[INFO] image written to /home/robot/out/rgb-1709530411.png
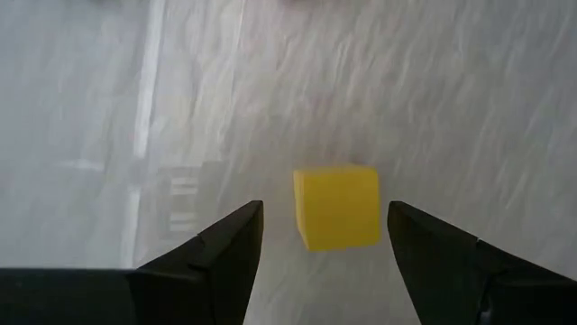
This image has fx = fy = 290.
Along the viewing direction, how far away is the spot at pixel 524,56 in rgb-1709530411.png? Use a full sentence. The camera is 0.149 meters from the spot at pixel 524,56 in rgb-1709530411.png.
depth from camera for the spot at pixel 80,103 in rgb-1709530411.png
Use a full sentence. The camera is 0.125 meters from the spot at pixel 80,103 in rgb-1709530411.png.
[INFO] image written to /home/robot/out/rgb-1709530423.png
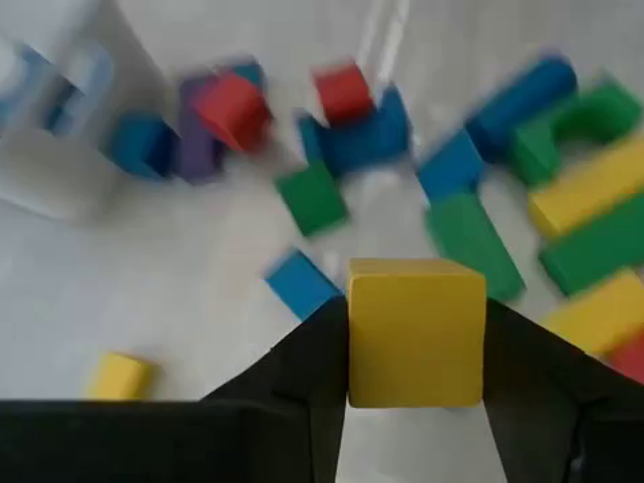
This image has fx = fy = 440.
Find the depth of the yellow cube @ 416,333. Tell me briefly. It's roughly 0.092 meters from the lens.
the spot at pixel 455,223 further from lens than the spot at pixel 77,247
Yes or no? no
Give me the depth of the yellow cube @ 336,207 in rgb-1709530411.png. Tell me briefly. I'd say 0.110 meters.
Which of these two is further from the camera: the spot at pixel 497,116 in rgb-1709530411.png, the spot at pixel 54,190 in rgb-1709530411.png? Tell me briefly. It's the spot at pixel 497,116 in rgb-1709530411.png.
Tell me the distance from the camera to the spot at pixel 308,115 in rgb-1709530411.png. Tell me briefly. I'd say 0.138 meters.
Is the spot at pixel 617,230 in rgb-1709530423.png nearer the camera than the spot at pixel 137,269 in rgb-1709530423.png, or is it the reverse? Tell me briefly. The spot at pixel 617,230 in rgb-1709530423.png sits closer.
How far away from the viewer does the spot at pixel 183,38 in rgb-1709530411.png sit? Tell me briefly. 0.128 meters from the camera.
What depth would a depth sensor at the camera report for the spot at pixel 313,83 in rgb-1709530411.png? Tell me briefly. Depth: 0.137 meters.
